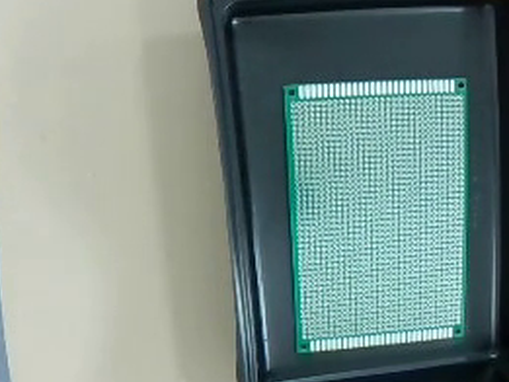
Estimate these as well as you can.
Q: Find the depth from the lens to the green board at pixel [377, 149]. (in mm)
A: Looking through the camera, the green board at pixel [377, 149] is about 291 mm away.
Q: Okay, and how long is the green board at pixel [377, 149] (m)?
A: End to end, the green board at pixel [377, 149] spans about 0.118 m.
